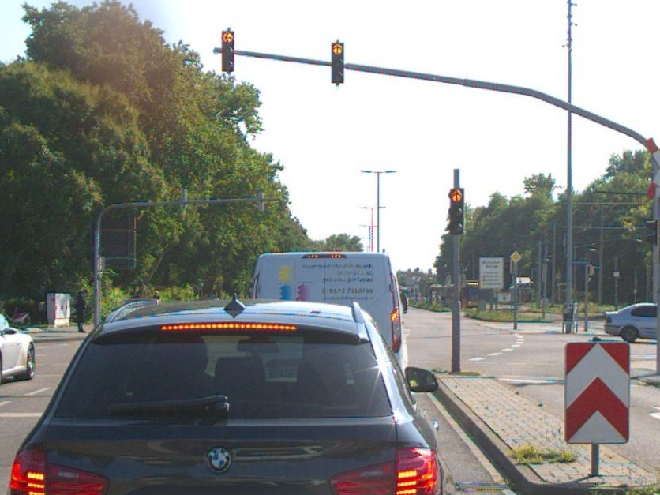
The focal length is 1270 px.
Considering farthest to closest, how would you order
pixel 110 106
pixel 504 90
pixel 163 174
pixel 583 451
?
1. pixel 163 174
2. pixel 110 106
3. pixel 504 90
4. pixel 583 451

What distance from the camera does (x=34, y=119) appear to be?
2263 inches

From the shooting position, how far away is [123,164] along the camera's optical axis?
5896 cm

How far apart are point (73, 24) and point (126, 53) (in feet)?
18.8

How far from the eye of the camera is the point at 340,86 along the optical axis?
26.8m

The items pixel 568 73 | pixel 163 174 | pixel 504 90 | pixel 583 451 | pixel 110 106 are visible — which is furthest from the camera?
pixel 163 174

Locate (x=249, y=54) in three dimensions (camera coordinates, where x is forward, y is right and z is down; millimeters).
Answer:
(27091, -1694, -3871)

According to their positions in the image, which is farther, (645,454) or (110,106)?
(110,106)

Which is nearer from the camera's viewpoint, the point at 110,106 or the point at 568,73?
the point at 568,73

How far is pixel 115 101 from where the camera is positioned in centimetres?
6039

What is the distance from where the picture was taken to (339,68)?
26764 mm

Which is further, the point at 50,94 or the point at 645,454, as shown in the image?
the point at 50,94

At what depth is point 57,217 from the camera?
185ft

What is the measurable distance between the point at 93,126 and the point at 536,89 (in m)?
35.6

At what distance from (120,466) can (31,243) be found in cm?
5515

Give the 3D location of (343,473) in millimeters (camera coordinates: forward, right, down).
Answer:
(4547, 49, 771)

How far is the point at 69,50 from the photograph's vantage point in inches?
2568

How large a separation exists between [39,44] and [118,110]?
9908 mm

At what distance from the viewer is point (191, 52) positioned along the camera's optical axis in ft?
228

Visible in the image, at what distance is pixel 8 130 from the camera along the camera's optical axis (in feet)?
182

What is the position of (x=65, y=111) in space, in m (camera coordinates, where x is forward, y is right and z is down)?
(58.05, -11.94, -5.81)

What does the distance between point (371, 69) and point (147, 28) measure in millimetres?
42901

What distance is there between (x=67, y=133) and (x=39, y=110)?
192 centimetres
